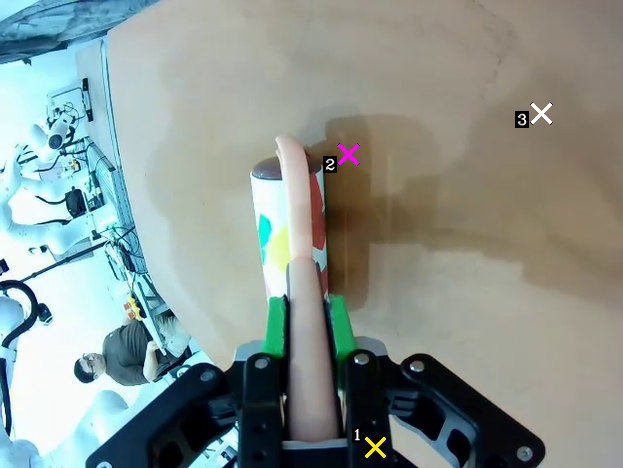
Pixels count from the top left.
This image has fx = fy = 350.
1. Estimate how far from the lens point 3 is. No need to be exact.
11 centimeters
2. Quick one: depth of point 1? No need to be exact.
8 centimeters
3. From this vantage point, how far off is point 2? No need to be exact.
20 centimeters
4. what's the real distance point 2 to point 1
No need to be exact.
16 centimeters
